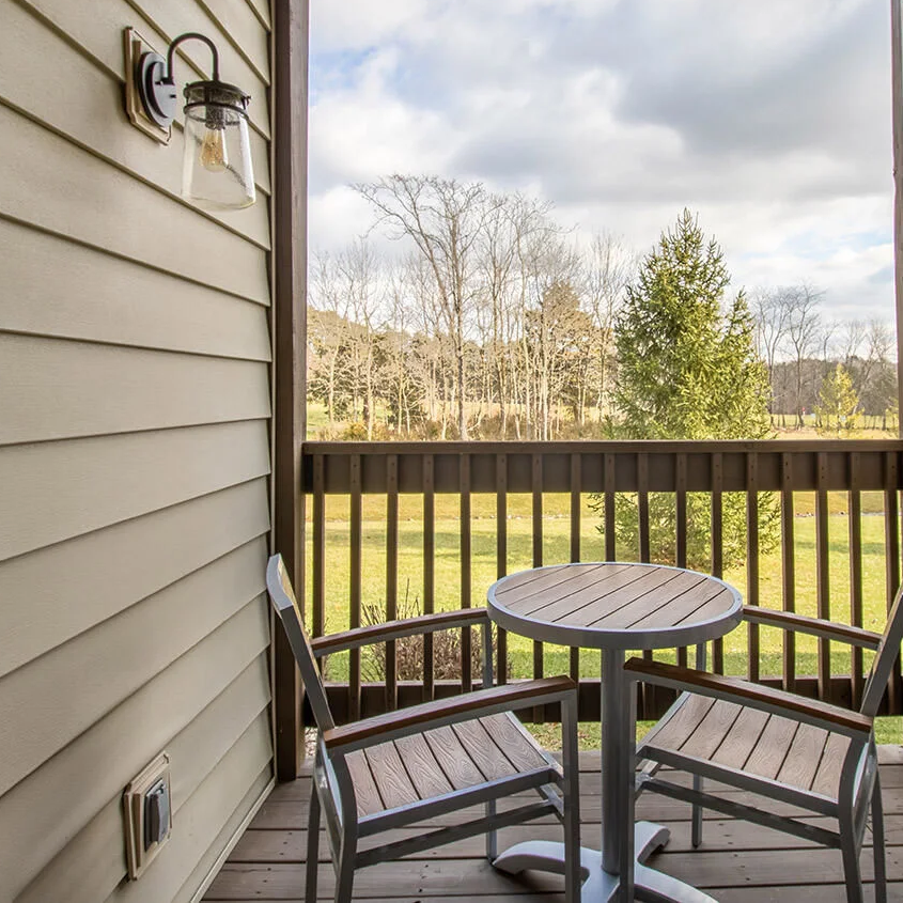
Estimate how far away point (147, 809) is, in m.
1.432
